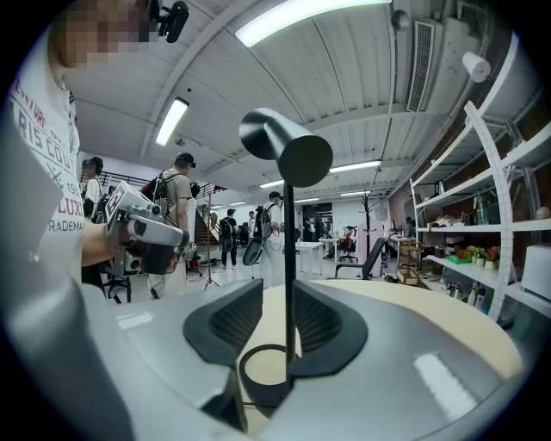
[request] Find a stem and give the pixel.
[reply] x=290, y=249
[request] Give the depth of the spot at x=207, y=143 relative to the camera. Round it.
[reply] 2.4 m
